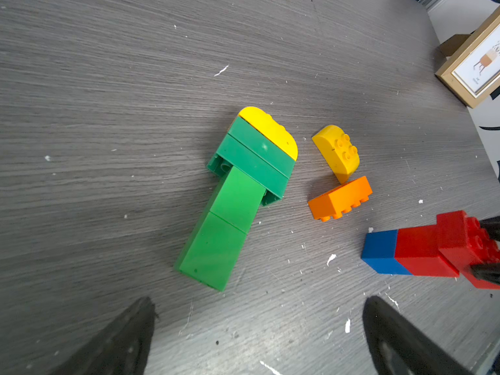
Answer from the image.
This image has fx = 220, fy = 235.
The breadth of the orange brick near (335, 203) is about 24 millimeters.
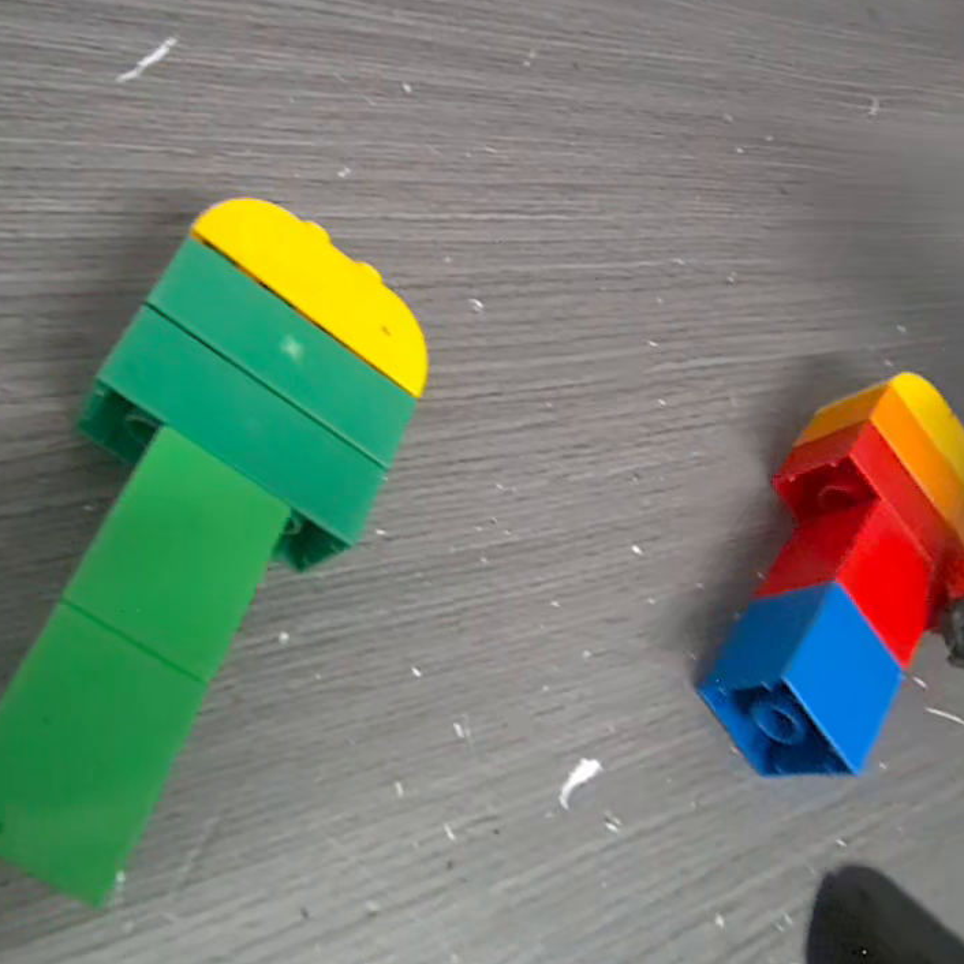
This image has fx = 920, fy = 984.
The breadth of the lego near (802, 683) is about 49 millimeters.
